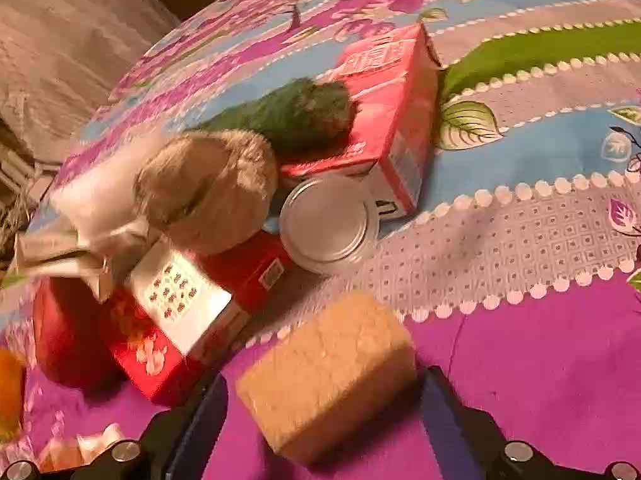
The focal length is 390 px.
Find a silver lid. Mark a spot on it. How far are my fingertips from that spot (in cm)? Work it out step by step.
Where the fingertips would meet: pixel (329, 384), depth ≈ 12.9 cm
Silver lid: pixel (328, 222), depth ≈ 15.9 cm
Ahead = object depth − fingertip depth = 15.9 − 12.9 = 3.0 cm
Right of the fingertips ≈ 0.0 cm
Down from the fingertips ≈ -5.9 cm
Total distance = √(ahead² + right² + down²) = √(3.0² + 0.0² + (-5.9)²) = 6.6 cm
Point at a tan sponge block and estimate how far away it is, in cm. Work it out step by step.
Location: (328, 382)
Edge pixels: (258, 428), (402, 324)
Span in the image = √((402 − 258)² + (428 − 324)²) = 178 px
Actual span ≈ 5.1 cm
Distance from the camera = focal length × actual span / span in the image = 390 × 5.1 / 178 = 11.2 cm
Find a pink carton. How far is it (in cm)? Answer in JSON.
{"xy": [385, 111], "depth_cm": 15.9}
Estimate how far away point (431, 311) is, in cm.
14.3
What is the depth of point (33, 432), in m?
0.211
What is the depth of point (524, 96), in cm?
18.0
